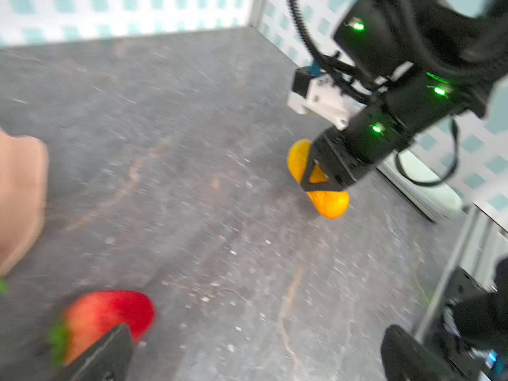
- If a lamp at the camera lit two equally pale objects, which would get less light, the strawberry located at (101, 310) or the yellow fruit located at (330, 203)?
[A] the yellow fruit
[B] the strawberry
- [A]
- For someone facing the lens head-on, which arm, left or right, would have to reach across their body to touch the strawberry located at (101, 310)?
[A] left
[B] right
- [A]
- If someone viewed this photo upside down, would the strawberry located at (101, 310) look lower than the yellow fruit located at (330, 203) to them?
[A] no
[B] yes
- [A]
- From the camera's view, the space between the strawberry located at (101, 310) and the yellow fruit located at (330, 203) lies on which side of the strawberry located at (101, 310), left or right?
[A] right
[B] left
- [A]
